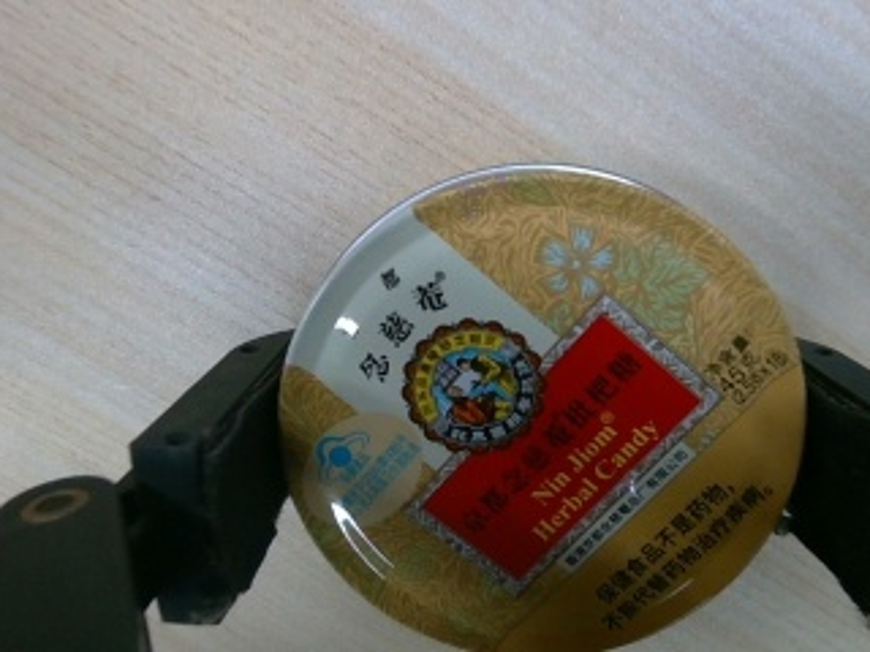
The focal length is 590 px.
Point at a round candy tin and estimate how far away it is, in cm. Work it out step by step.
Pixel: (542, 387)
Endpoints: (281, 407), (803, 407)
Size in pixels = 803 - 281 = 522 px
Physical size ≈ 6.2 cm
Distance from the camera = focal length * physical size / size in pixels = 590 * 6.2 / 522 = 7.0 cm
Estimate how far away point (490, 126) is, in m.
0.091
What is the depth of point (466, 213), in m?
0.063
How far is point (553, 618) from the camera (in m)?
0.075
